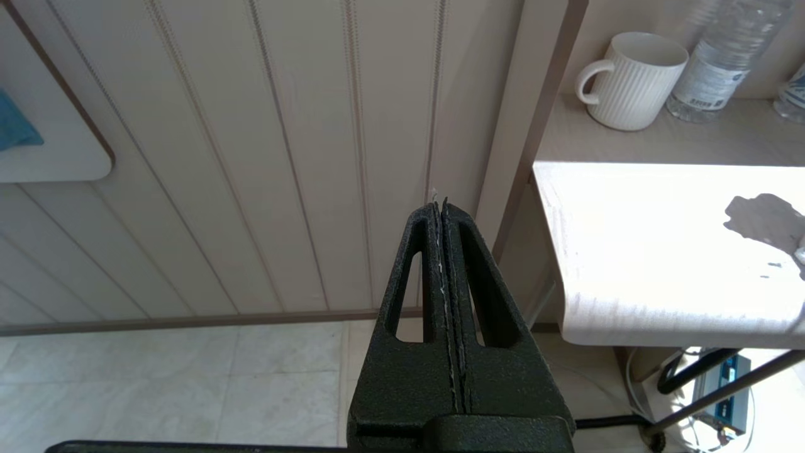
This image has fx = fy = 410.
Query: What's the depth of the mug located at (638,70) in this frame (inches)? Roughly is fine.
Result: Approx. 19 inches.
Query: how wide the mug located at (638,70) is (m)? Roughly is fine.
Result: Approx. 0.10 metres.
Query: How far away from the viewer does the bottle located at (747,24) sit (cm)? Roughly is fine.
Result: Approx. 47 centimetres.
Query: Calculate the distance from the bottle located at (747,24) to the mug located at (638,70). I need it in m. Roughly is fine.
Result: Approx. 0.13 metres.
